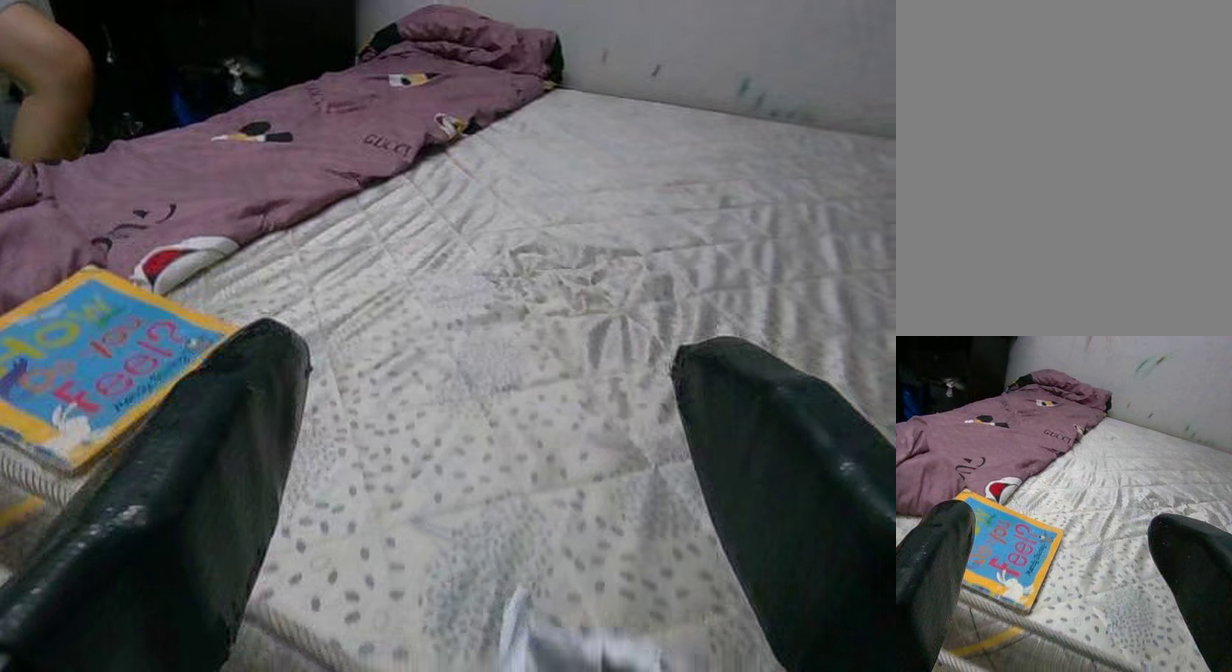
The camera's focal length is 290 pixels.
Work out how far the book seen at [1006, 553] is from the camera's viewpoint.
[a] 39.7 cm
[b] 27.8 cm
=> a
Work out how far pixel [971, 645] is from the camera's viewpoint.
[a] 31.7 cm
[b] 18.5 cm
[c] 10.7 cm
=> a
Work out how far pixel [1188, 482] is from the camera's viewpoint.
[a] 56.0 cm
[b] 35.7 cm
[c] 137.9 cm
[d] 87.9 cm
=> d
Work out how far pixel [1122, 626] is from the camera's viewpoint.
[a] 61.1 cm
[b] 35.0 cm
=> b
